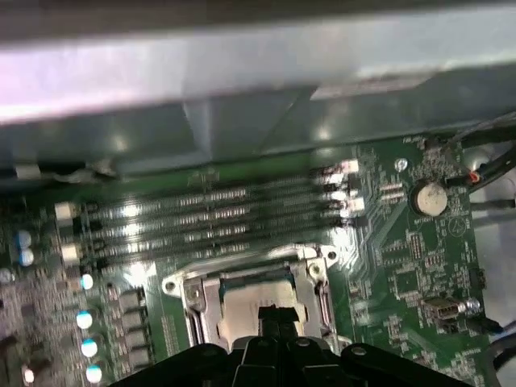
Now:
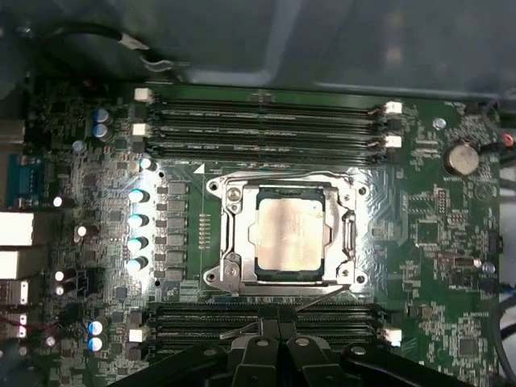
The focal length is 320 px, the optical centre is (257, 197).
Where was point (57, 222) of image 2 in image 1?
[1, 368]
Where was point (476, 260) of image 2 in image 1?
[460, 305]
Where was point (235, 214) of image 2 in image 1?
[199, 312]
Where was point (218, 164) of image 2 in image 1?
[171, 260]
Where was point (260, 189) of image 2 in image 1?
[221, 279]
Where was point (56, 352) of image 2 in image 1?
out of view
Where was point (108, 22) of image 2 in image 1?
out of view
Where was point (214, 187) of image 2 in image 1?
[171, 287]
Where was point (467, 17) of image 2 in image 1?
[411, 103]
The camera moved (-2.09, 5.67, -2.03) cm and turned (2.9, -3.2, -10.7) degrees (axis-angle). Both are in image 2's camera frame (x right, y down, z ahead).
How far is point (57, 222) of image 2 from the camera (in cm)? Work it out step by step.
Same point in image 1: (1, 368)
Lens distortion: small
Without the rotation = (1, 368) rotated by (-2.9, 3.2, 10.7) degrees = (-4, 333)
Parallax in y = 333 - 222 = 111 px
Pixels from centre = 333 - 197 = 136 px
Depth = (focal length × move down - pixels from centre × move ahead) / parallax = (320 × 5.67 - 136 × (-2.03)) / 111 = (1814.4 - (-276.08)) / 111 = 2090.48 / 111 = 18.8 cm
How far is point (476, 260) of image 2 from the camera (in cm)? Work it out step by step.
Same point in image 1: (460, 305)
Lens distortion: small
Without the rotation = (460, 305) rotated by (-2.9, 3.2, 10.7) degrees = (464, 368)
Parallax in y = 368 - 260 = 108 px
Pixels from centre = 368 - 197 = 171 px
Depth = (focal length × move down - pixels from centre × move ahead) / parallax = (320 × 5.67 - 171 × (-2.03)) / 108 = (1814.4 - (-347.13)) / 108 = 2161.53 / 108 = 20.0 cm
